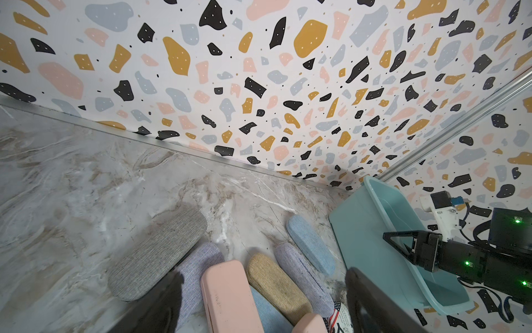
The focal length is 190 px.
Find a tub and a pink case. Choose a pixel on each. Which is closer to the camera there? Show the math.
Tub: at (362, 230), depth ≈ 49.0 cm
Pink case: at (227, 297), depth ≈ 27.6 cm
Compare the depths: 27.6 < 49.0
Closer: pink case
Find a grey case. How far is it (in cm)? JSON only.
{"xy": [158, 253], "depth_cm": 28.1}
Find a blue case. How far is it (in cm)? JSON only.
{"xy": [310, 245], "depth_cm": 45.8}
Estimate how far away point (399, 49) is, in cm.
40.5
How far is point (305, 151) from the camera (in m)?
0.599
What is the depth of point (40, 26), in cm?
27.2
